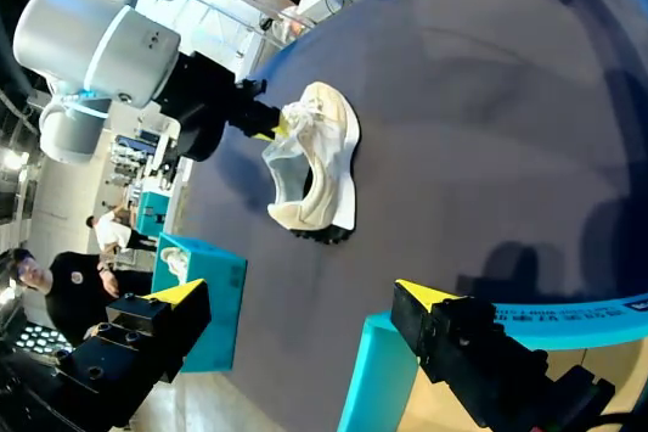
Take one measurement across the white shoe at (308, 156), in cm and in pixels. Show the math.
Real size ≈ 13.6 cm
Opposite edges: (264, 153), (350, 159)
Apparent size = √((350 - 264)² + (159 - 153)²) = 86 px
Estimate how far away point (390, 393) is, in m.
0.189
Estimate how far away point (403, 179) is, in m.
0.336
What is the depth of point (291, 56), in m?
0.690
